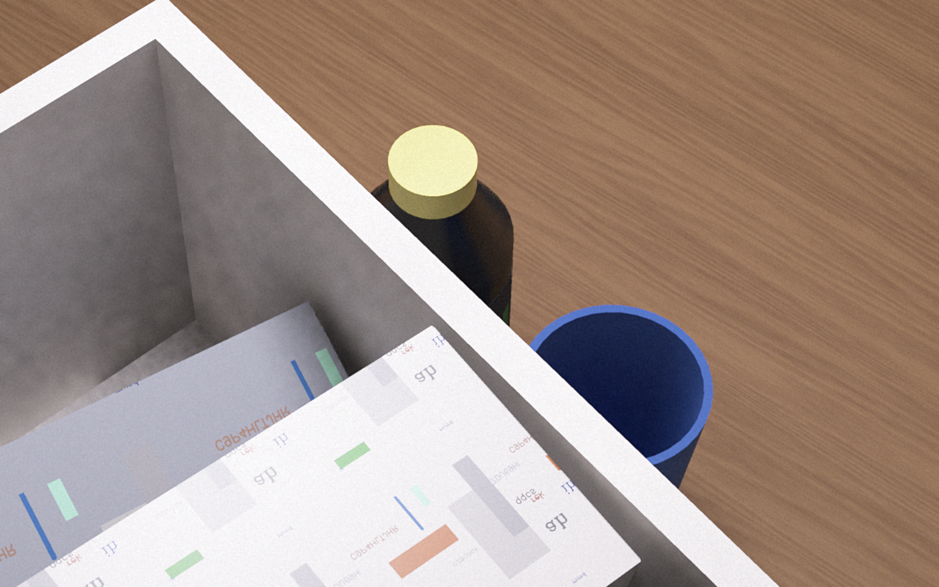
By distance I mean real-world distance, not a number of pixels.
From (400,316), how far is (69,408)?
0.659 ft

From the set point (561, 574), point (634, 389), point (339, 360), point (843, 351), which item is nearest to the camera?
point (561, 574)

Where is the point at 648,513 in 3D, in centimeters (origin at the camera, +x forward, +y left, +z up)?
(68.7, -5.2, -6.4)

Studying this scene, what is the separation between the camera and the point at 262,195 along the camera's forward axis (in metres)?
0.789

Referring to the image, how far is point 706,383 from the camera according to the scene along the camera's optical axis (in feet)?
2.638

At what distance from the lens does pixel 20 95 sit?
772 mm

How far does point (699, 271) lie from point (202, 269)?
0.200 meters

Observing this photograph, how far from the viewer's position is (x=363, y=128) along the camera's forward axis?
983mm

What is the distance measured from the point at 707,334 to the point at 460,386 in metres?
0.239

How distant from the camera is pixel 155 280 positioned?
885mm

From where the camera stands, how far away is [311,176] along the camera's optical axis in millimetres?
755

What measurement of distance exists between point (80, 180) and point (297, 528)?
0.192 metres

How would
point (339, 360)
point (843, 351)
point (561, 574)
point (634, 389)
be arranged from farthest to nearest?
point (843, 351) → point (634, 389) → point (339, 360) → point (561, 574)

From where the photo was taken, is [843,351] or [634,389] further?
[843,351]

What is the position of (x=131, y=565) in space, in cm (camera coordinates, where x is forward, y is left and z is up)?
(65.9, 9.4, -7.5)

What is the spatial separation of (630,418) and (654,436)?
0.036 feet

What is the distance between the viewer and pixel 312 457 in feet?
2.254

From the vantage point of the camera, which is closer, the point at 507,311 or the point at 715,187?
the point at 507,311

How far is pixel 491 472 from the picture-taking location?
2.280 ft

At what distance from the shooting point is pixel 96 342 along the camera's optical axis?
2.904 ft

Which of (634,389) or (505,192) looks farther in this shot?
(505,192)

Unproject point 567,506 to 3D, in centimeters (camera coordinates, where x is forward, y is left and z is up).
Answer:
(69.3, -2.9, -6.2)

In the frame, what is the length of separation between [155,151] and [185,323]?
4.31 inches
